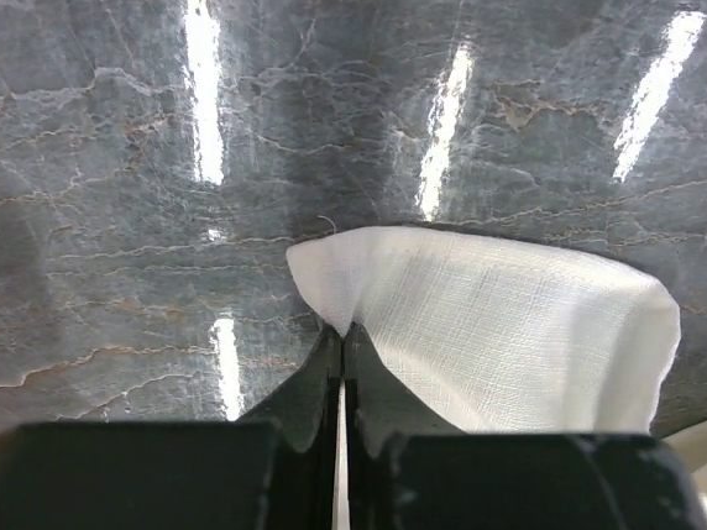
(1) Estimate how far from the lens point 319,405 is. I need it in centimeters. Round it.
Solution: 9
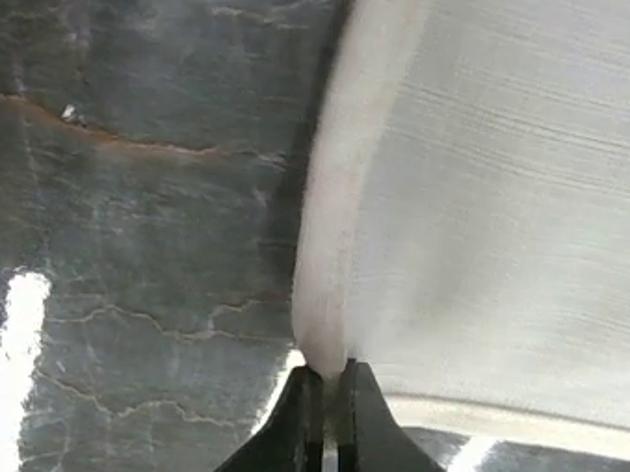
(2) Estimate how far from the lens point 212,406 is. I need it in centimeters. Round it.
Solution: 16
